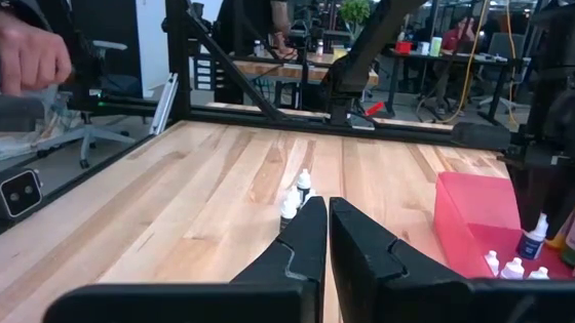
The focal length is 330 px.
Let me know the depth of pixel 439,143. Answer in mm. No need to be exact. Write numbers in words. Seven hundred thirty-four millimetres.
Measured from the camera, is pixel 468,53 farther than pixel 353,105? Yes.
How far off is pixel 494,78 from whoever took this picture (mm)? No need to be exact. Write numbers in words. Three thousand seven hundred thirteen millimetres.
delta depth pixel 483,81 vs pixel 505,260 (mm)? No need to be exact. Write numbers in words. Three thousand three hundred ninety-two millimetres.
